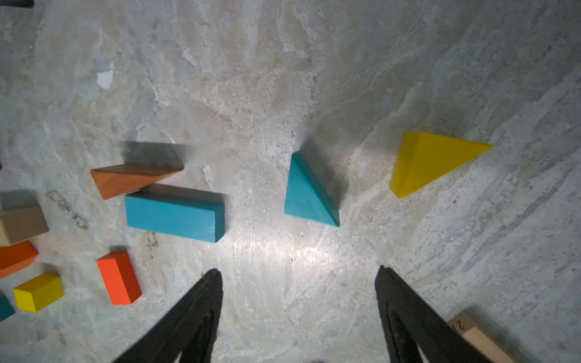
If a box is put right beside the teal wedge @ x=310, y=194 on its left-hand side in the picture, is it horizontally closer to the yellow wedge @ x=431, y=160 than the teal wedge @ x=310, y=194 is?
No.

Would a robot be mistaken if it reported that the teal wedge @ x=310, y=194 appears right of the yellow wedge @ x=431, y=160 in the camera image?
Yes.

